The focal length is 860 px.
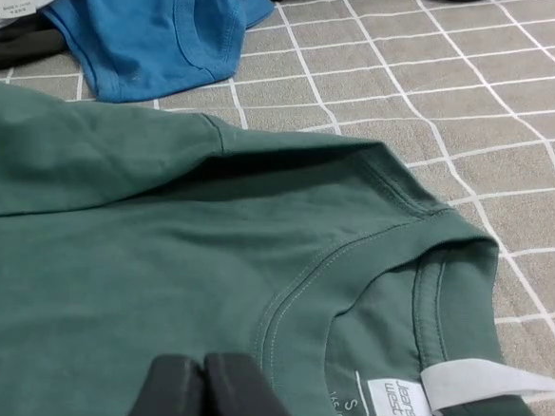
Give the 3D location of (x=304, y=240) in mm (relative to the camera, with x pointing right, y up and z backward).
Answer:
(12, -15, -403)

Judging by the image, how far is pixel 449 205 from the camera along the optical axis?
0.406 m

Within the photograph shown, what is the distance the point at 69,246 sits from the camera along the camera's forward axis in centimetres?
41.2

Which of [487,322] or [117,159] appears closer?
[487,322]

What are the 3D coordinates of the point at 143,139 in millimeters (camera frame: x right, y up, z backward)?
(-70, 36, -446)

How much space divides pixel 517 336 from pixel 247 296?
0.361 feet

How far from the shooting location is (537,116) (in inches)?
19.74

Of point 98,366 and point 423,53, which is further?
point 423,53

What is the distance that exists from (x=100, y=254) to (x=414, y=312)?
0.148 meters

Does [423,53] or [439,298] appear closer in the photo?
[439,298]

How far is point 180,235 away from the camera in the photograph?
1.364 ft

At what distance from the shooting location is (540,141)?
480 mm

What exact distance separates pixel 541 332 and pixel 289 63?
0.272m

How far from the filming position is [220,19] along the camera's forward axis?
0.582m

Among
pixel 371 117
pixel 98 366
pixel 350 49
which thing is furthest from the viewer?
pixel 350 49

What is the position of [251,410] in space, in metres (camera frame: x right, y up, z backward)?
(-0.003, -0.023, -0.097)

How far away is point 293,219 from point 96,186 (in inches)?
4.09

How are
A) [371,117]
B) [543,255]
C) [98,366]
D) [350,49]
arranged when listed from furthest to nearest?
[350,49], [371,117], [543,255], [98,366]

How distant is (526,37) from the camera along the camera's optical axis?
58.8cm

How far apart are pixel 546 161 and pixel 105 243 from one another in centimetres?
22.9

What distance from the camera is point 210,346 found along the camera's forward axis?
355 mm

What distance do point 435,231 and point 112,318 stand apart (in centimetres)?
14.8

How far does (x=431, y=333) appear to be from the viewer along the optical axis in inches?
13.98
